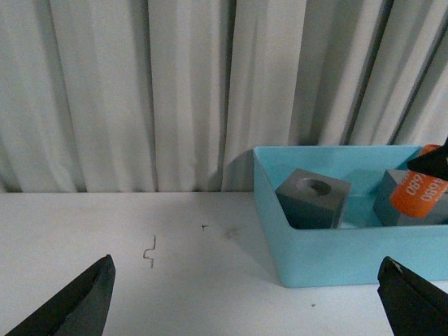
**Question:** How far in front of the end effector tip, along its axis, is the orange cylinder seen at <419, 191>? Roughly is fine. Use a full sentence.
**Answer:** Counting only the direction the gripper points, the orange cylinder seen at <419, 191> is ahead of the jaw tips by 12 in.

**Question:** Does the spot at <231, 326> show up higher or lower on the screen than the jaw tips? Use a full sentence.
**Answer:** In the shot, the spot at <231, 326> appears lower than the jaw tips.

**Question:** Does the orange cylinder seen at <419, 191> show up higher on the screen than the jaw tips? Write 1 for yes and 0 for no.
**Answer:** 1.

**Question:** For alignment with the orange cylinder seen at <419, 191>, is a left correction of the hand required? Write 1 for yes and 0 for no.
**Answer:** 0

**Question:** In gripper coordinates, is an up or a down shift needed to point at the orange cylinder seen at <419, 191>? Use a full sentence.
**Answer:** In the gripper frame, the vertical direction toward the orange cylinder seen at <419, 191> is down.

